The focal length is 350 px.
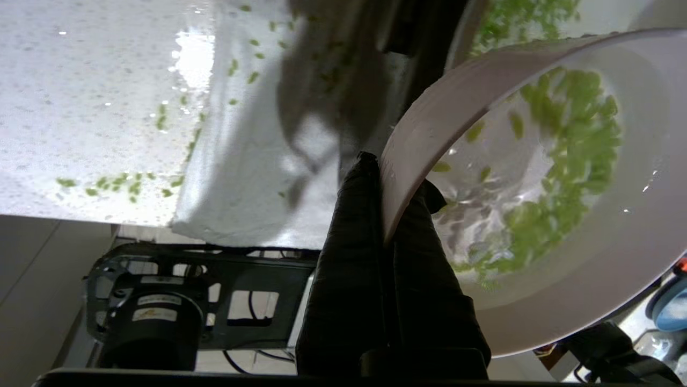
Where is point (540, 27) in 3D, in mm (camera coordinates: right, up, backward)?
(171, 149, -304)

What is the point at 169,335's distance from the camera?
33.0 cm

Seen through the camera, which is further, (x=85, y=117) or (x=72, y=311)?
(x=72, y=311)

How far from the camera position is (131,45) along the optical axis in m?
0.285

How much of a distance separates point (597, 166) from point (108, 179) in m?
0.388

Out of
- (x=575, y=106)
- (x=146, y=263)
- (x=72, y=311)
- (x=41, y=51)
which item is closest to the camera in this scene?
(x=575, y=106)

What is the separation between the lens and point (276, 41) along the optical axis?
0.306 metres

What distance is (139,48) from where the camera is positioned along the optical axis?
0.287 metres

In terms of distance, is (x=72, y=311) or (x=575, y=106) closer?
(x=575, y=106)

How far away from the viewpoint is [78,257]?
0.991 metres

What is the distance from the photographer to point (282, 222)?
0.406 meters

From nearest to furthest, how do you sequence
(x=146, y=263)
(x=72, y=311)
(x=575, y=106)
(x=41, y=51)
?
1. (x=575, y=106)
2. (x=41, y=51)
3. (x=146, y=263)
4. (x=72, y=311)

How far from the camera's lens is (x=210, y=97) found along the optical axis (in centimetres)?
32.0

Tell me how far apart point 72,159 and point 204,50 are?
16.1 cm

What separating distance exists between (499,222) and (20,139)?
15.20 inches

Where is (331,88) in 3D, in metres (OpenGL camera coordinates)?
(-0.013, 0.105, -0.337)

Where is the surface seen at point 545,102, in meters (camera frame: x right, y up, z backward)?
(0.078, 0.037, -0.135)

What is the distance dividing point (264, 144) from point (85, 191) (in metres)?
0.181

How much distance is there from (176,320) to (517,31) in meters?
0.418

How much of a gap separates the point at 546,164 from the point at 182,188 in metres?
0.331

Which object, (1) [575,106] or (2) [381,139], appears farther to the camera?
(2) [381,139]

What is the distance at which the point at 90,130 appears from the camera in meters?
0.311

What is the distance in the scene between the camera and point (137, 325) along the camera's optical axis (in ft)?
1.078
